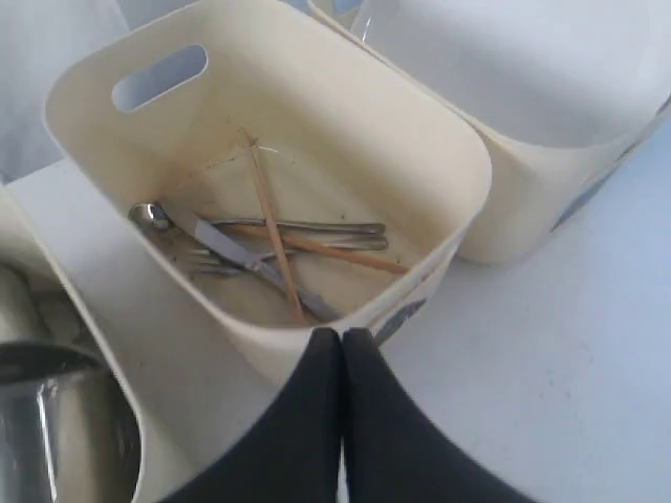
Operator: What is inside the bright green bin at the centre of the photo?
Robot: The central bin is cream, not green; it holds utensils.
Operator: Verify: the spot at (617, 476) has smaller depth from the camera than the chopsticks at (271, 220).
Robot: yes
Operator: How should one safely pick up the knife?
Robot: It should be grasped by its handle, keeping clear of the blade.
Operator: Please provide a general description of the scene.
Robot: Several cream-coloured bins stand on a pale surface. The central bin holds metal cutlery and wooden sticks, while the bin at the left contains shiny metal items and the one at the upper right holds a large white object. Dark gripper fingers are visible at the bottom of the view.
